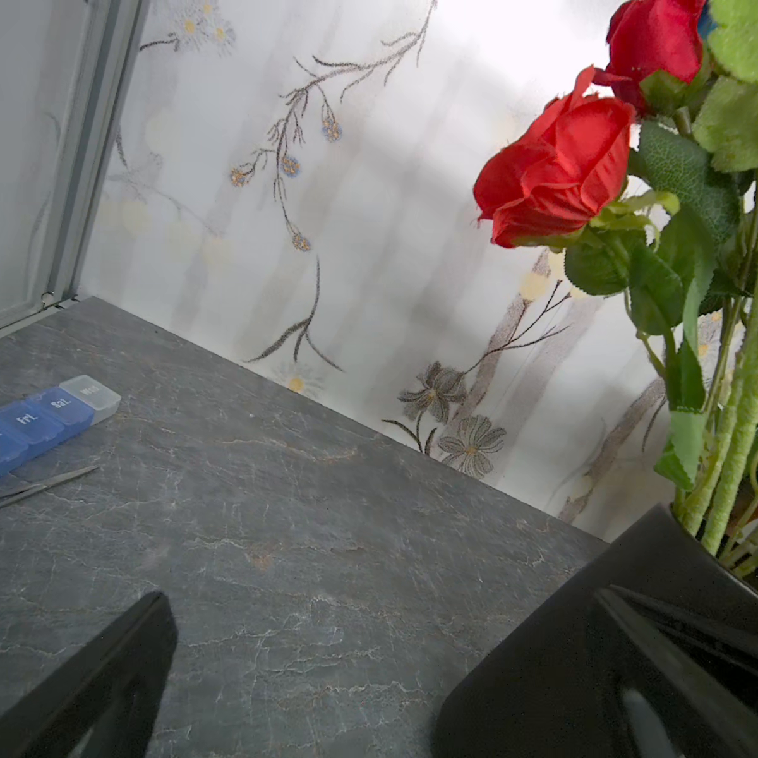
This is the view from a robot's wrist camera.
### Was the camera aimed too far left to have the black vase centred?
yes

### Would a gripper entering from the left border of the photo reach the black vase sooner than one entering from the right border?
no

